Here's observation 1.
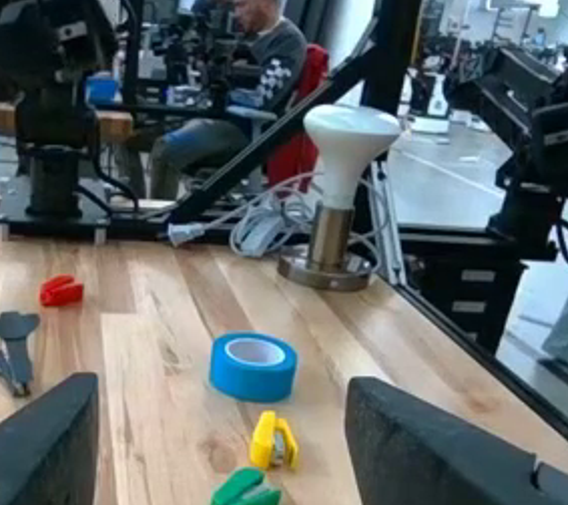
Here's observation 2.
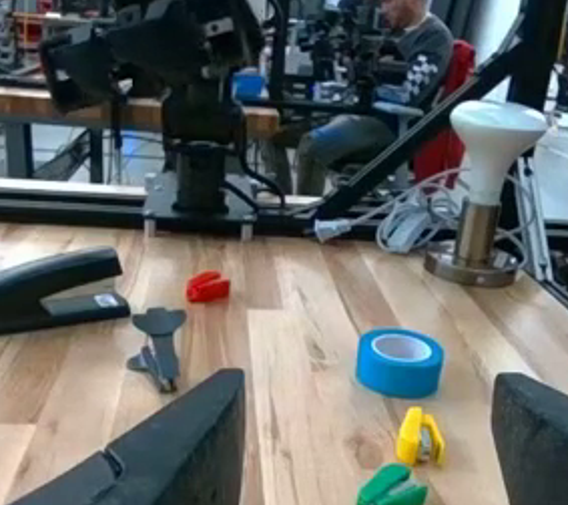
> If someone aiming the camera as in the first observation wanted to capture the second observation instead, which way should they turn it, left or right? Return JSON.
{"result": "left"}
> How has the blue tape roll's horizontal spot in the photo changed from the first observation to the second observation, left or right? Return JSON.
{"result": "right"}
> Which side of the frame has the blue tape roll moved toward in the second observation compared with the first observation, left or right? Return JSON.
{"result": "right"}
